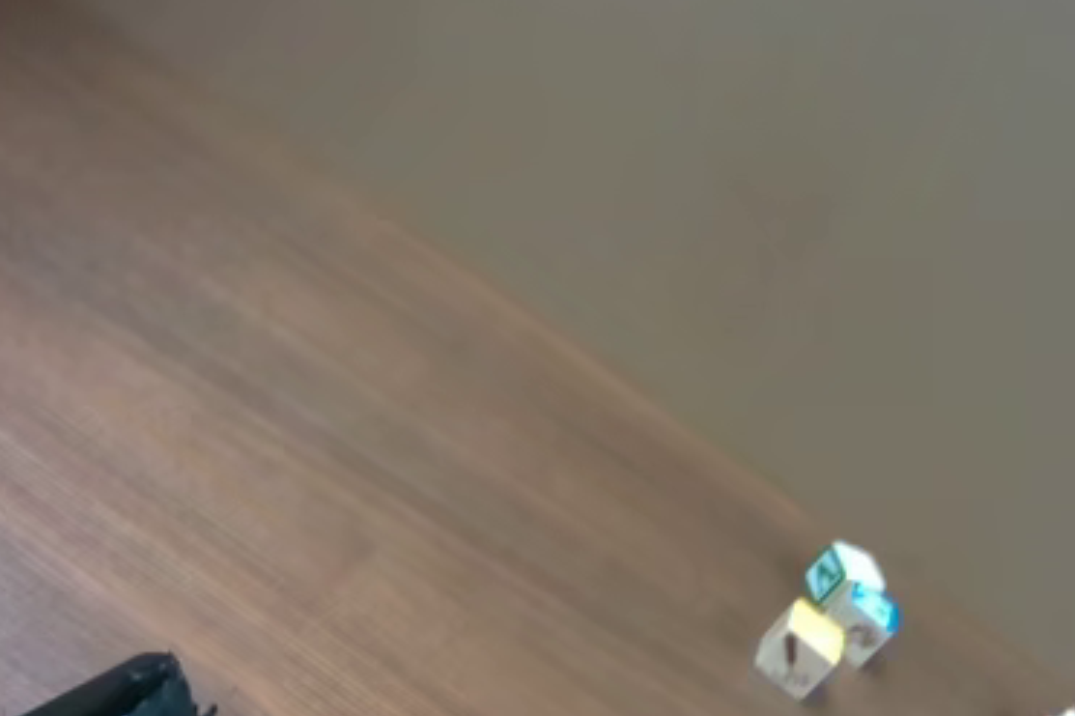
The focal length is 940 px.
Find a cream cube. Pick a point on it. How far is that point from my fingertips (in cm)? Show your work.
Where the fingertips would meet: at (647, 706), depth ≈ 9.5 cm
Cream cube: at (801, 647), depth ≈ 46.2 cm
Ahead = object depth − fingertip depth = 46.2 − 9.5 = 36.7 cm
Right of the fingertips ≈ 7.2 cm
Down from the fingertips ≈ 10.1 cm
Total distance = √(ahead² + right² + down²) = √(36.7² + 7.2² + 10.1²) = 38.7 cm
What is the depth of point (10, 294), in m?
0.38
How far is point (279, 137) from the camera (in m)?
0.64
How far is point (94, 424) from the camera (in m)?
0.35
